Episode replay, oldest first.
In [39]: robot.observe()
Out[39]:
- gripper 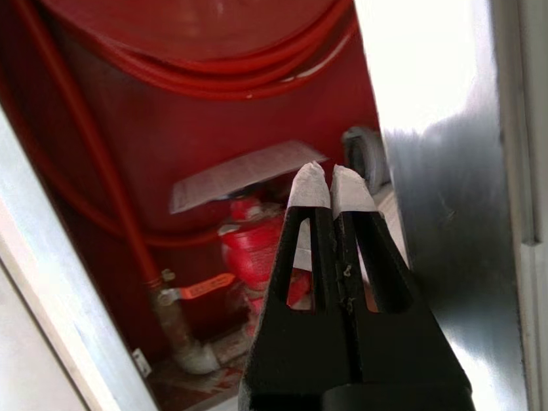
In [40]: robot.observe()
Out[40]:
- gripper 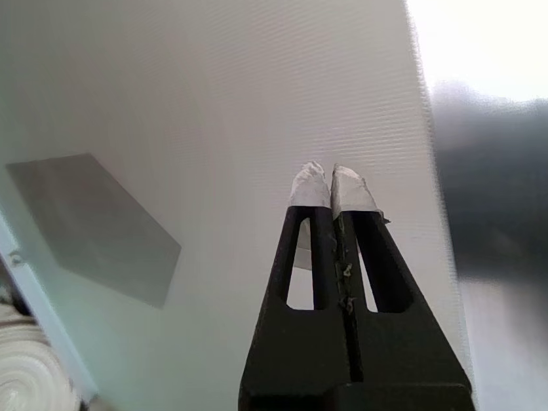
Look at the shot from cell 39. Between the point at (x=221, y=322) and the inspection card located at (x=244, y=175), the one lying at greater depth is the point at (x=221, y=322).
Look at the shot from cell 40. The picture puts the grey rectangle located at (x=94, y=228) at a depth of 0.454 m.
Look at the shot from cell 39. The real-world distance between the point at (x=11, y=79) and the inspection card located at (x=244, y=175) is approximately 0.285 m.
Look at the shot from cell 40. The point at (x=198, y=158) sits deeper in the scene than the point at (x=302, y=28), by 0.075 m.
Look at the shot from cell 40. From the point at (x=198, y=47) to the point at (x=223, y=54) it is 0.021 m.
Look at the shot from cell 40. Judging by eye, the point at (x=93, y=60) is 0.366 m from the camera.
